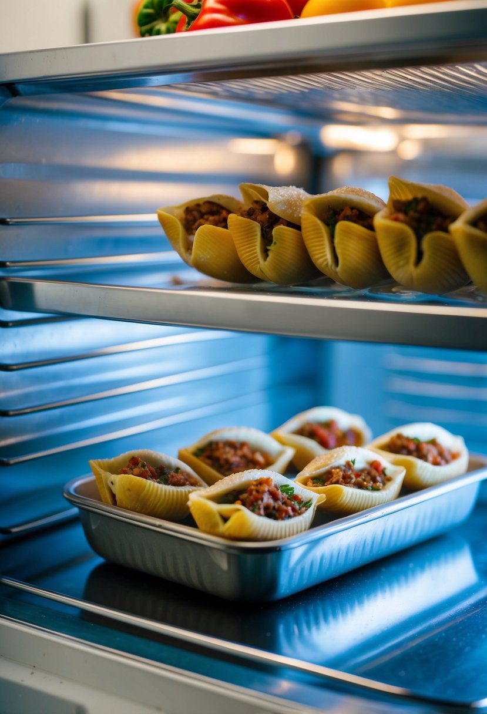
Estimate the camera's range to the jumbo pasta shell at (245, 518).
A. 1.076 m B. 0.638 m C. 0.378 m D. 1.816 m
B
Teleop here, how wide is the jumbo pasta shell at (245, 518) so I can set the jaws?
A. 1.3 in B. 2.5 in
A
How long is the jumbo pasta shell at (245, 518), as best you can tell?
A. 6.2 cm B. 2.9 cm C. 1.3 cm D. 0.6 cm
A
